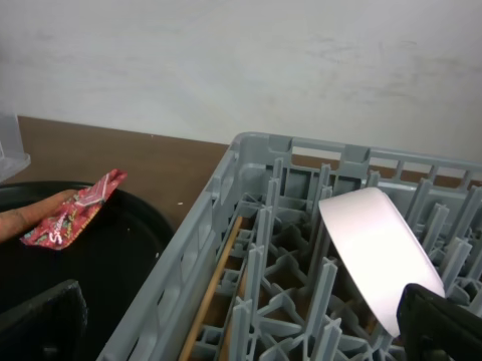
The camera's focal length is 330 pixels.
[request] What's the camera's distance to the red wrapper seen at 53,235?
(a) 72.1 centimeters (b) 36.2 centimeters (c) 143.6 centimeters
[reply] b
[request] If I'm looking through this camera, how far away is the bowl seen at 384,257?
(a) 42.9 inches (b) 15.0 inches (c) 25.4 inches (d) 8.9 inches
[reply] d
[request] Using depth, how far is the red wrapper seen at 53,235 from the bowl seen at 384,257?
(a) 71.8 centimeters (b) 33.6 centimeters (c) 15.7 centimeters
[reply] b
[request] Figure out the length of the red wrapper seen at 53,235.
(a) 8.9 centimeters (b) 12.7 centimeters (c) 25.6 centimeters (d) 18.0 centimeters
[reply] b
